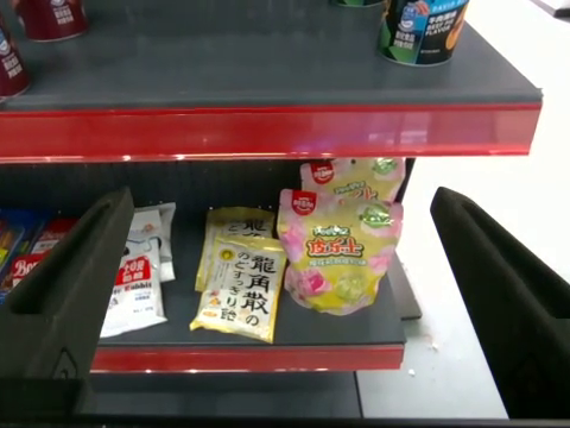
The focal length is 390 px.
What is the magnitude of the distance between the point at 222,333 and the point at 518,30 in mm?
3025

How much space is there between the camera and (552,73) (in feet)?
7.739

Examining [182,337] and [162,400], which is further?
[162,400]

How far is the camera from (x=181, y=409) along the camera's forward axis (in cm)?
91.7

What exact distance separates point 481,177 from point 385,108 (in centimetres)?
158.8

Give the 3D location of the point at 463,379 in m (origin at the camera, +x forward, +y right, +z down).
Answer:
(1.121, 0.488, 0.457)

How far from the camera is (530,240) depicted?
150.0 cm

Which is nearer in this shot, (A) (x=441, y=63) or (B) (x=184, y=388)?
(A) (x=441, y=63)

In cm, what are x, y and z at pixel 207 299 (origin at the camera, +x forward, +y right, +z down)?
(62.7, -12.8, 13.9)

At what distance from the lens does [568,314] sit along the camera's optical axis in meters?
0.084

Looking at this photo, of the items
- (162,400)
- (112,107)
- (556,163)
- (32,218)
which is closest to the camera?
(112,107)

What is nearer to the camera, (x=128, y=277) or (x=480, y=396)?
(x=128, y=277)

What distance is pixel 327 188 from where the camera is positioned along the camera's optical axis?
608 mm

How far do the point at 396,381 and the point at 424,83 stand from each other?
0.983 m

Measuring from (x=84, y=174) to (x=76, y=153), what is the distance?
0.483 meters

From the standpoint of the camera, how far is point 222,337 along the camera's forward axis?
602 mm

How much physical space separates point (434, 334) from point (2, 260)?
1.127m

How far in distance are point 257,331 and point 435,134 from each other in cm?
40.3

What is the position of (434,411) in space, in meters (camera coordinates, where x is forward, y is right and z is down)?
(1.055, 0.385, 0.517)

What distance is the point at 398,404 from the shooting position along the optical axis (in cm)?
106.1

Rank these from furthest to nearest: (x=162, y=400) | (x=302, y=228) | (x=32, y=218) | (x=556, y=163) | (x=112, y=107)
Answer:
(x=556, y=163) → (x=162, y=400) → (x=32, y=218) → (x=302, y=228) → (x=112, y=107)

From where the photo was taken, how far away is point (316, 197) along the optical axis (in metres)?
0.562

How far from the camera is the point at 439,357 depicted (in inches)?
45.66
